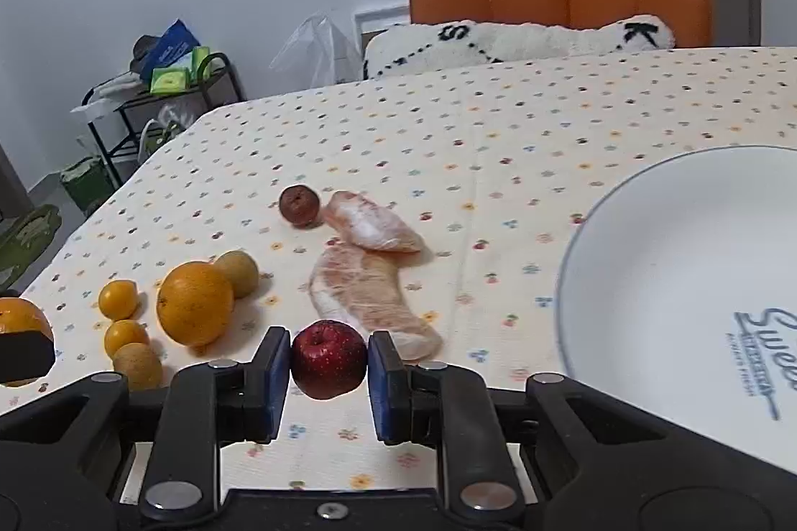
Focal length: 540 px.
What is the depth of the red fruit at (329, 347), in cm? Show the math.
True size ≈ 2.0 cm
Endpoints: (326, 399), (331, 320)
Size in pixels = √((331 − 326)² + (399 − 320)²) = 79 px
Depth = focal length × true size / size in pixels = 540 × 2.0 / 79 = 13.7 cm
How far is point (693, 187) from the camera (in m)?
0.215
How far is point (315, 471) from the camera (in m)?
0.194
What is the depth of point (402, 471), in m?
0.184
